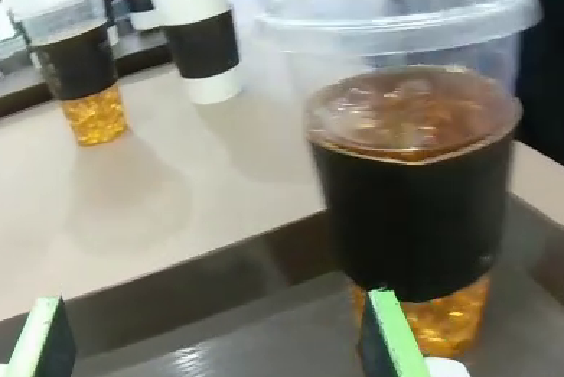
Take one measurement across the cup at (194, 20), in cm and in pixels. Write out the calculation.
True span ≈ 6.9 cm
Edge pixels: (163, 31), (229, 9)
Span in the image = √((229 − 163)² + (31 − 9)²) = 70 px
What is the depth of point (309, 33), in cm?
14.4
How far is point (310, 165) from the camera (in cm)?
37.9
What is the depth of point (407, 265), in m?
0.166
